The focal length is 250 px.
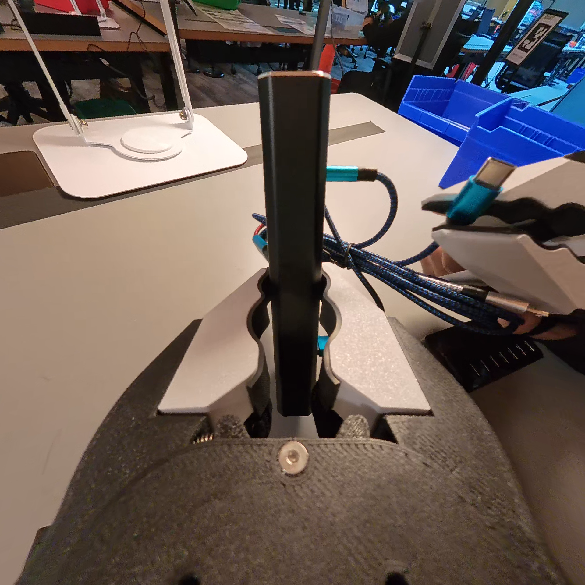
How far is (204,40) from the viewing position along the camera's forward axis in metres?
1.274

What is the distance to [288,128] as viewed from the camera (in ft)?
0.273

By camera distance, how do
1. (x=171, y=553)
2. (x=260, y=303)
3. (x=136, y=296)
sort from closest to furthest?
(x=171, y=553) → (x=260, y=303) → (x=136, y=296)

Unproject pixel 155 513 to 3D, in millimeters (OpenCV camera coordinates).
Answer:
(-24, 39, 43)

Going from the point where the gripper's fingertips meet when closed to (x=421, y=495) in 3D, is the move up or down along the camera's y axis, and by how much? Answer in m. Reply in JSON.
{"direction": "down", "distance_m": 0.053}

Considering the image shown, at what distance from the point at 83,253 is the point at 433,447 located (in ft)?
0.940

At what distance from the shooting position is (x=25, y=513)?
0.418 feet

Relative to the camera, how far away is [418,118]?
0.618m

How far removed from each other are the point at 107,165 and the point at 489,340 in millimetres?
445

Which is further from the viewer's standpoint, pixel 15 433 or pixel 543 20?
pixel 543 20

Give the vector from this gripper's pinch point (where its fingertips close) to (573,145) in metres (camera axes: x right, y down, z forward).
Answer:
(0.480, -0.235, 0.266)

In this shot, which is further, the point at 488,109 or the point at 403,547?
the point at 488,109

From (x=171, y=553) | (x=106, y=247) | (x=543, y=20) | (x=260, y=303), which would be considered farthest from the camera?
(x=543, y=20)

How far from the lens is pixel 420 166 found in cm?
45.1

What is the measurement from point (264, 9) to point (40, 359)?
266.7 cm

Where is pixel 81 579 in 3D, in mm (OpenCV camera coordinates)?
(-32, 43, 37)

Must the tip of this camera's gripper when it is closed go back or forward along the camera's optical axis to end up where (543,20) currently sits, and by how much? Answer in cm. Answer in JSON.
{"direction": "forward", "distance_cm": 158.9}

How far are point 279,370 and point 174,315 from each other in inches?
4.67

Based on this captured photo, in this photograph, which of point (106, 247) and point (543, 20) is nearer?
point (106, 247)

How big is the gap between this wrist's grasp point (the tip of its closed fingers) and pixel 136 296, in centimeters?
14.4

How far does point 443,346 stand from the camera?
20.2 cm

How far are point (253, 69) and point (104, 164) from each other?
14.075 feet

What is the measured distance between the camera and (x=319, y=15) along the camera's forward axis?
494 millimetres

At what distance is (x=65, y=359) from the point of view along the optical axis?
0.561ft

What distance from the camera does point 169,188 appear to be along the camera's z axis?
0.968 ft

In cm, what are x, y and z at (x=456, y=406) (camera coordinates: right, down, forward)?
(4.3, 3.0, 6.4)

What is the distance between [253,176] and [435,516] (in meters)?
0.366
